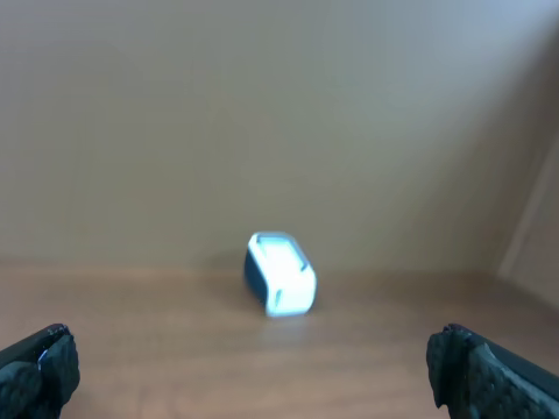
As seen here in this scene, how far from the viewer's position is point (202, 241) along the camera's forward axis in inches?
26.71

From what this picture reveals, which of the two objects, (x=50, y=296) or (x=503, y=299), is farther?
(x=503, y=299)

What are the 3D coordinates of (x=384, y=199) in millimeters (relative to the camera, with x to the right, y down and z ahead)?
(222, -21, 814)

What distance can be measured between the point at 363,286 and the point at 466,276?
0.357m

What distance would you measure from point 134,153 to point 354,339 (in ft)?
1.454

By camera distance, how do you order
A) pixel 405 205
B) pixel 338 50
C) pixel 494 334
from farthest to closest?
1. pixel 405 205
2. pixel 494 334
3. pixel 338 50

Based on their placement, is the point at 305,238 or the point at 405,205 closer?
the point at 305,238

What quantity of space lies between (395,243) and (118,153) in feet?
2.018

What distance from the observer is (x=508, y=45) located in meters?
0.792

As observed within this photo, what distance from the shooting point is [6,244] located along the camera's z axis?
548 mm

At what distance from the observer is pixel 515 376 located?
71 millimetres

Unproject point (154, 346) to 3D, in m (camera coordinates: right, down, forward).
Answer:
(-0.156, 0.170, 0.459)

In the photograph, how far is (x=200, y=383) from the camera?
1.376 feet

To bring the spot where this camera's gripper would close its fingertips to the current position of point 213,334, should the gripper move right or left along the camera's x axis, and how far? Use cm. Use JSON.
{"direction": "left", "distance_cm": 8.4}

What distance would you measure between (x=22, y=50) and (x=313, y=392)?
1.874 feet

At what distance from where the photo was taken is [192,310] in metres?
0.552

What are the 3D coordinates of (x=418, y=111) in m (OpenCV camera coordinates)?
(0.275, -0.196, 0.765)

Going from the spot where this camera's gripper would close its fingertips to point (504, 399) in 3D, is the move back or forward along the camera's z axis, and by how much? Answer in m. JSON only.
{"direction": "back", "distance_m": 0.021}

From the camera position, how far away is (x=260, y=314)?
584mm

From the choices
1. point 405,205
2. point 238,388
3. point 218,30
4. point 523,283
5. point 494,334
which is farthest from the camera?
point 523,283

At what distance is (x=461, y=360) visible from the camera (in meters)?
0.088

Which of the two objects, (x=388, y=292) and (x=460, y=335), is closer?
(x=460, y=335)

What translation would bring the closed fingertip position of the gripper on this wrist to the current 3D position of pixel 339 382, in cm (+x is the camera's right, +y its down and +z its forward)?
(8.1, 18.3, 38.2)

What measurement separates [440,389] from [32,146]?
0.593m

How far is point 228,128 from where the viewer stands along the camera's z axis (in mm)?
625

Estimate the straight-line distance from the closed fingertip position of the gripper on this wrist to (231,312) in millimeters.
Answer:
497

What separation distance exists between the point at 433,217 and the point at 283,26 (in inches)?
21.57
